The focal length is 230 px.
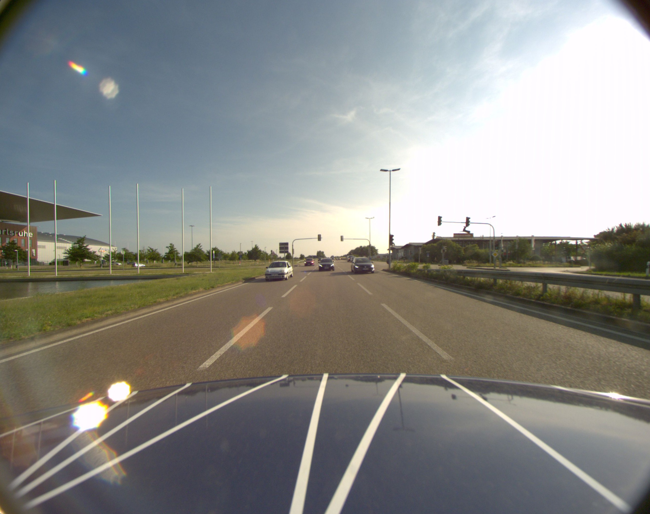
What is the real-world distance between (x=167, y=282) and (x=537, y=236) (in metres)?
101

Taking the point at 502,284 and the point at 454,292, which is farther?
the point at 454,292

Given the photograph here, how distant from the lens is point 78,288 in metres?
14.6

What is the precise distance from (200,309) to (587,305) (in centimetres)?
1097

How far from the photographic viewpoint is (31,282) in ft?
86.8

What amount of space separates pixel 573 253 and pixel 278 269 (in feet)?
343

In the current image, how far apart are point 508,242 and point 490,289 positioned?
77.8 metres

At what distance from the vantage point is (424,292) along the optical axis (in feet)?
33.1

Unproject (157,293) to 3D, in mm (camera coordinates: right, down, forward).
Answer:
(-10045, 2005, 13546)

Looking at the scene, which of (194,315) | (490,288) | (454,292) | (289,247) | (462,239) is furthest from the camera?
(462,239)

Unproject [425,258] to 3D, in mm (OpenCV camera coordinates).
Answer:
(27117, -274, 62108)

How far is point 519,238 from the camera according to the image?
61265mm

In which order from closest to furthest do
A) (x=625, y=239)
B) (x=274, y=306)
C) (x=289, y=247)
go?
(x=274, y=306)
(x=625, y=239)
(x=289, y=247)

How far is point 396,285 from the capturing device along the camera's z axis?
12.5 metres

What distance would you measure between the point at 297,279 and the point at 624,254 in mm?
33429

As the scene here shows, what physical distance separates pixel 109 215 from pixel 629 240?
208 ft

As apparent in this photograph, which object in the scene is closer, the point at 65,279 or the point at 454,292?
the point at 454,292

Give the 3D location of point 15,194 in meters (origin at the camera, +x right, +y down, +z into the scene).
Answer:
(-89.79, -18.81, 65.88)

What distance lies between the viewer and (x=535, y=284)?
6.94 metres

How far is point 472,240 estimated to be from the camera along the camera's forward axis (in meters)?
69.0

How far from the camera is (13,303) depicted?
10980 millimetres

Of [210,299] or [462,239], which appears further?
[462,239]

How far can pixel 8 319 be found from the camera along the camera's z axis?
7.96 meters
